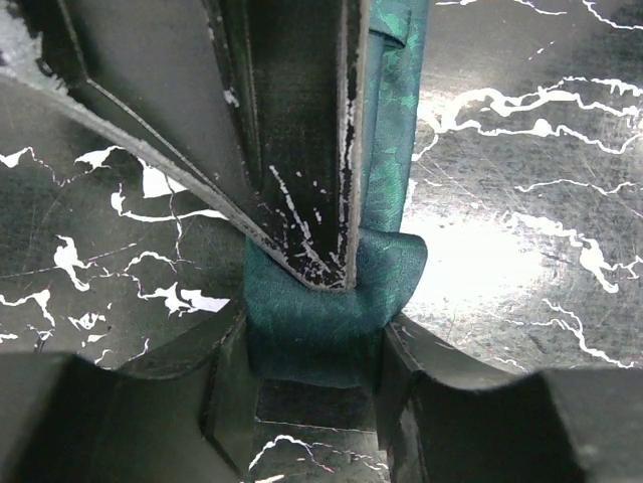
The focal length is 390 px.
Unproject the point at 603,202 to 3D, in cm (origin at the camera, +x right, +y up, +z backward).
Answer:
(11.4, 1.7, -15.8)

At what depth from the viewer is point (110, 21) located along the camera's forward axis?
68mm

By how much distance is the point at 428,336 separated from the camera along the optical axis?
0.320ft

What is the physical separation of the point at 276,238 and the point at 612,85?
0.160 metres

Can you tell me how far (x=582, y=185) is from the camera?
158mm

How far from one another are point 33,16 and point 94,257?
0.108 m

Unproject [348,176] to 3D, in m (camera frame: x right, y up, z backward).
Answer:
(0.005, 0.014, -0.083)

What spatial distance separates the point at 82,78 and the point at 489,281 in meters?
0.146

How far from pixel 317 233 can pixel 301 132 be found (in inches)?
1.07

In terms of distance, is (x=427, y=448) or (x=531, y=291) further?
(x=531, y=291)

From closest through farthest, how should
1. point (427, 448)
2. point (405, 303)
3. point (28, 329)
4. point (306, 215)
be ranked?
1. point (427, 448)
2. point (306, 215)
3. point (405, 303)
4. point (28, 329)

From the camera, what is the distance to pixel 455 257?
15.6cm

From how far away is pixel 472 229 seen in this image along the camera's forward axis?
156 millimetres

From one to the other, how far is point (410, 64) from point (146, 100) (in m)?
0.088

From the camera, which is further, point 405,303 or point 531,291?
point 531,291

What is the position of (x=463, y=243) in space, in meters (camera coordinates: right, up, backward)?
(0.056, 0.001, -0.156)

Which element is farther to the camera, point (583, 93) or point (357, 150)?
point (583, 93)

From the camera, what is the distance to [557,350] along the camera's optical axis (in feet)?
0.503

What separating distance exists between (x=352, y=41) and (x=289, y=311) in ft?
0.230

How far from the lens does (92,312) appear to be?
0.502ft

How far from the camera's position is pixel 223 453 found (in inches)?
3.13

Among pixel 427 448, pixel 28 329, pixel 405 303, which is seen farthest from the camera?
pixel 28 329

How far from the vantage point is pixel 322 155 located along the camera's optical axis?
80 millimetres
